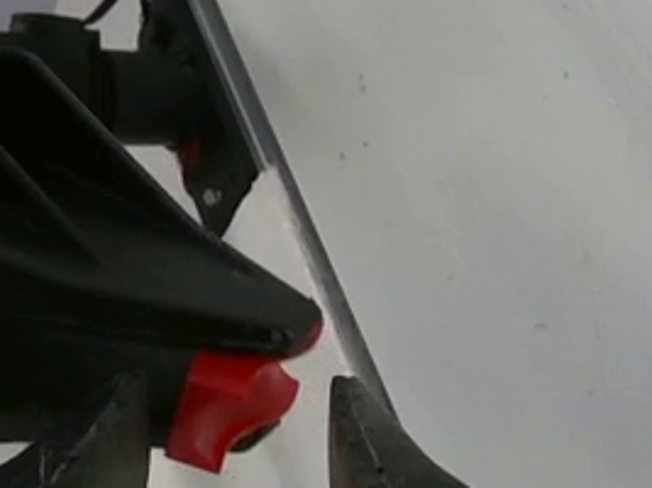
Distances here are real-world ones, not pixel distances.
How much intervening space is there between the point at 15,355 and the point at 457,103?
0.301 metres

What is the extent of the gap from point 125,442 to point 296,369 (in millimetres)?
418

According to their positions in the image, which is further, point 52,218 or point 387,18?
point 387,18

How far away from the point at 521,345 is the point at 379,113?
0.141 metres

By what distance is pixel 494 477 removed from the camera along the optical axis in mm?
403

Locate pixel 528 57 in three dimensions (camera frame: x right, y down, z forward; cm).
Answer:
(7.8, -7.2, 37.8)

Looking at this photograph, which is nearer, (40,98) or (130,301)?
(130,301)

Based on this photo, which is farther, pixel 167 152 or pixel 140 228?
pixel 167 152

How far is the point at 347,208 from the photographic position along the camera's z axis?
49.6 centimetres

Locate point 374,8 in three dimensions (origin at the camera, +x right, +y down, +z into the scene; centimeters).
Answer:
(2.3, -11.3, 46.9)

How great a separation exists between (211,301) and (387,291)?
317 mm

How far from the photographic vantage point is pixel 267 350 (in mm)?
156

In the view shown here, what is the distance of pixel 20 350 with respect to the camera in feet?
0.474

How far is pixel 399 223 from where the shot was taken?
0.456 m

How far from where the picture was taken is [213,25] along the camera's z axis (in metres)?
0.618

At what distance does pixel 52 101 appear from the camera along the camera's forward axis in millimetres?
177

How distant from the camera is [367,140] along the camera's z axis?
0.477 metres

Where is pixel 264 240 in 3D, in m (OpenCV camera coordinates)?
(-0.037, -0.002, 0.569)

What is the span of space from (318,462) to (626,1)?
0.303 m

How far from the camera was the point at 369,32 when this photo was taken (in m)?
0.472

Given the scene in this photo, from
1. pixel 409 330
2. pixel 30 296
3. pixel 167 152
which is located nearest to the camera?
pixel 30 296

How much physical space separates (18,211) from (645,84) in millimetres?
239

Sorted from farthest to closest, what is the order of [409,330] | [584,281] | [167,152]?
[167,152] > [409,330] > [584,281]
